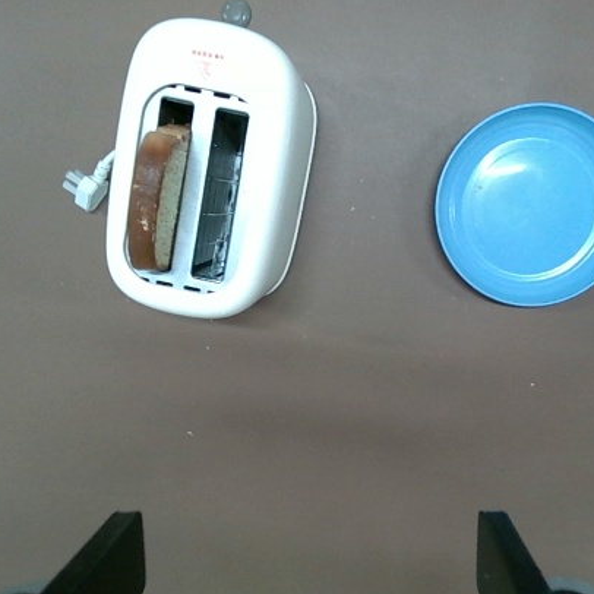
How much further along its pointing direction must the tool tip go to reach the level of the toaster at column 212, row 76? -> 26.2cm along the approach axis.
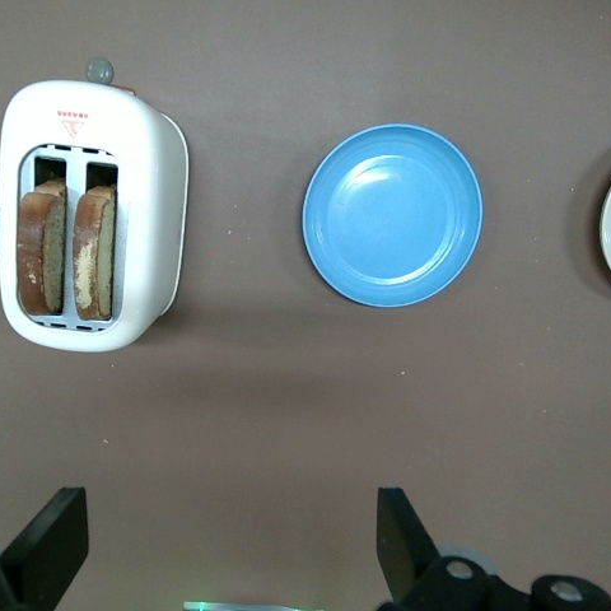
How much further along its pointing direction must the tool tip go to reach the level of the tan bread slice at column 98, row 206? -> 21.1cm along the approach axis.
